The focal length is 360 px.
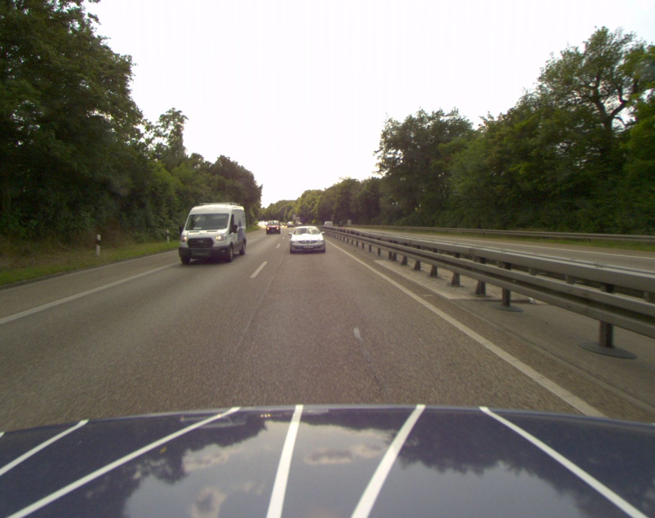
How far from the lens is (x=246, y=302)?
7540 millimetres

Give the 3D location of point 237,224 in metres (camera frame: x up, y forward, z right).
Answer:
(1.58, 15.74, -4.09)

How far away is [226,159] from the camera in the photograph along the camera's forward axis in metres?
76.0

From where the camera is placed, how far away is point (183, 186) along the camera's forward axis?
36.0 meters

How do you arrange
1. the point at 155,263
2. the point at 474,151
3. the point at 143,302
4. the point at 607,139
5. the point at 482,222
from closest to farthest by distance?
the point at 143,302 < the point at 155,263 < the point at 607,139 < the point at 474,151 < the point at 482,222

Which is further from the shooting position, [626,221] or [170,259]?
[626,221]

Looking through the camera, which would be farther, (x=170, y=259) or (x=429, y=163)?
(x=429, y=163)

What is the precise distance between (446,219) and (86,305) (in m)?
46.1

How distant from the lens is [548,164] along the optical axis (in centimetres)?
2685

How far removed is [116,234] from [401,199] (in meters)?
52.6

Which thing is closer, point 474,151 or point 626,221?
point 626,221

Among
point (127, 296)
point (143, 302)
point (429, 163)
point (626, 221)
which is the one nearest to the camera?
point (143, 302)

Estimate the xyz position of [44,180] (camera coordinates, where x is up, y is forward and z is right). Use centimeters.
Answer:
(351, 1490, -1273)

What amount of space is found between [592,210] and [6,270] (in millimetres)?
32198

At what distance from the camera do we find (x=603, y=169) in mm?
26099

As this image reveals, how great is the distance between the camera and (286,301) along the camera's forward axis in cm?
770

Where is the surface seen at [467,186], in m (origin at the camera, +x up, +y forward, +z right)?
(7.34, 36.12, 13.66)

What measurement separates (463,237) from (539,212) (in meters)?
6.61

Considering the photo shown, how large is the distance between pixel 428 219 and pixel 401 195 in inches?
340

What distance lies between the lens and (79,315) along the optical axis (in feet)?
22.0

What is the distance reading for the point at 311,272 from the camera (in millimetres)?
11987

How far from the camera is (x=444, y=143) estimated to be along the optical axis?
178 ft

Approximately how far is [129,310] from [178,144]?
49740 millimetres
